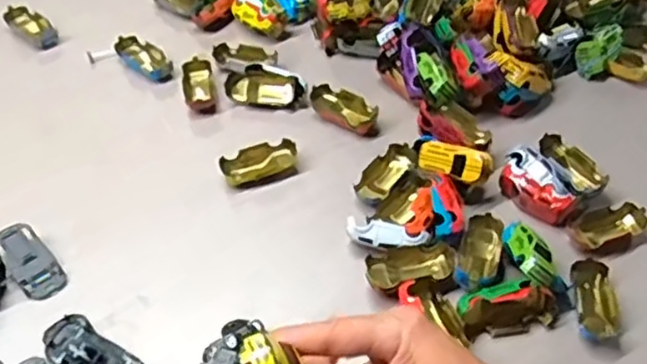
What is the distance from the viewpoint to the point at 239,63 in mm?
675

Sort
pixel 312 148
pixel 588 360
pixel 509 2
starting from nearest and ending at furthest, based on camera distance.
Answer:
pixel 588 360, pixel 312 148, pixel 509 2

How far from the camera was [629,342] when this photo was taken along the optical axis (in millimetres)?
446

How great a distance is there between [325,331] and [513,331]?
6.78 inches

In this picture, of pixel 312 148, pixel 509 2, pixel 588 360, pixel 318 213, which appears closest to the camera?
pixel 588 360

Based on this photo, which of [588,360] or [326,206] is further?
[326,206]

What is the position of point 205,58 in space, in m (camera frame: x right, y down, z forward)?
(-0.113, -0.119, 0.664)

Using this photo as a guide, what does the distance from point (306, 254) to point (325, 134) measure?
0.455ft

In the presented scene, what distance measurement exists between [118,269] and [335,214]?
16.9 cm

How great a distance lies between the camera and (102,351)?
439mm

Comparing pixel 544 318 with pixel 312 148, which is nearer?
pixel 544 318

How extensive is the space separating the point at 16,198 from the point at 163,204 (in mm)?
117

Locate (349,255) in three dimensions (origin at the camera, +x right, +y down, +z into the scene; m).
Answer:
(0.020, 0.057, 0.504)

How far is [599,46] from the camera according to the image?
63.0cm

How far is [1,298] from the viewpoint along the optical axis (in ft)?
1.615

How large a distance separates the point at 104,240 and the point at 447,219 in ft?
0.873

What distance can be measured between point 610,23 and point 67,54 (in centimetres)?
54.6

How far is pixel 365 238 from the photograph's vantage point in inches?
19.64

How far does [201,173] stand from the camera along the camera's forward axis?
1.889 feet

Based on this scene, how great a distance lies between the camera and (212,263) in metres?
0.508

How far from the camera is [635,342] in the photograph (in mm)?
446

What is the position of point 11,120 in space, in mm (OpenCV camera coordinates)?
(-280, -54, 627)

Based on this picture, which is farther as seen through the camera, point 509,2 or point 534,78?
point 509,2
